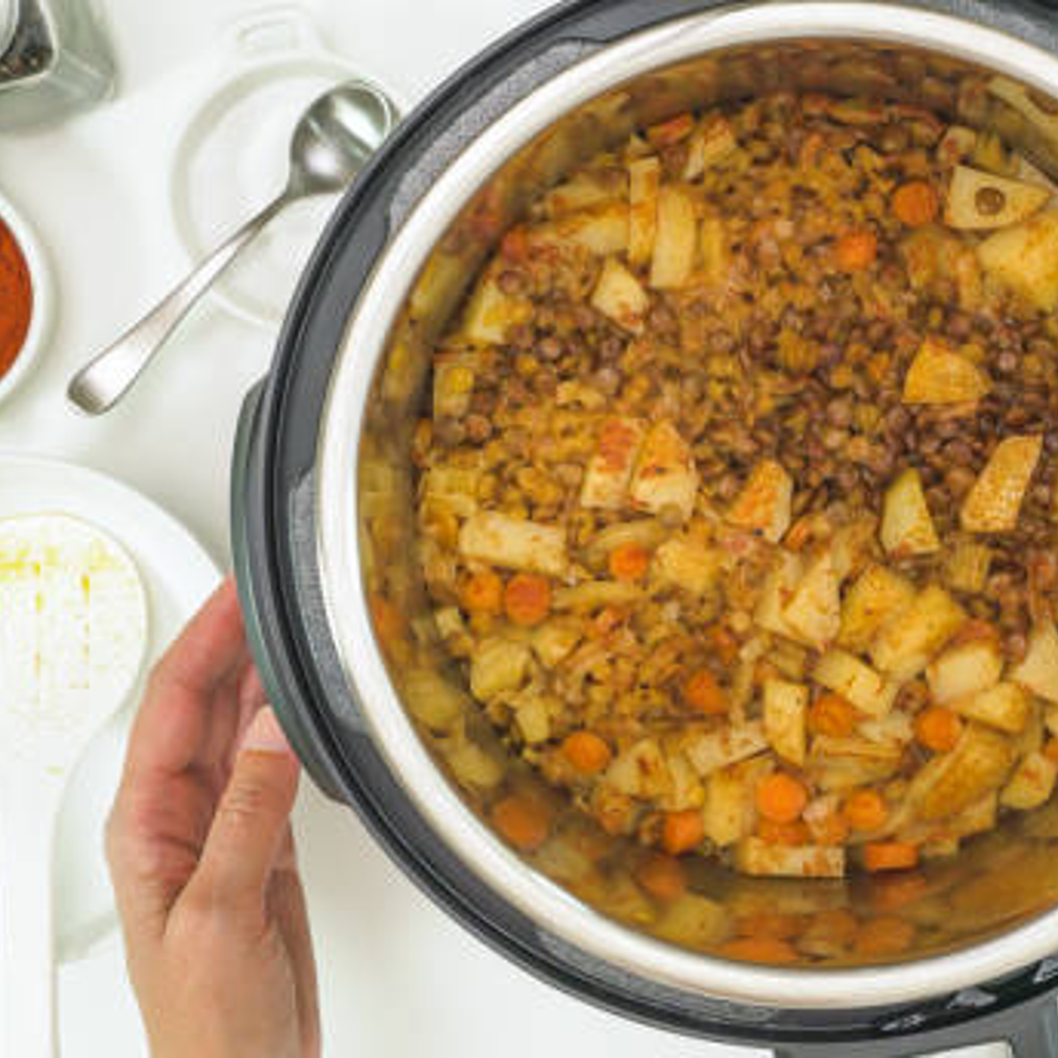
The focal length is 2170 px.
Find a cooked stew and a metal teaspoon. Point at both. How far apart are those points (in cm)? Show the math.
Cooked stew: at (841, 505), depth ~ 57.6 cm
Metal teaspoon: at (309, 173), depth ~ 62.6 cm
Offset across the image ~ 17.9 cm
Depth offset = 62.6 - 57.6 = 5.0 cm
Distance = sqrt(offset across the image**2 + depth offset**2) = sqrt(17.9**2 + 5.0**2) = 18.6 cm
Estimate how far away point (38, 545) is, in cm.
64.0
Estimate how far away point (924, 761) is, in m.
0.581
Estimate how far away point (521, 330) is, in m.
0.575
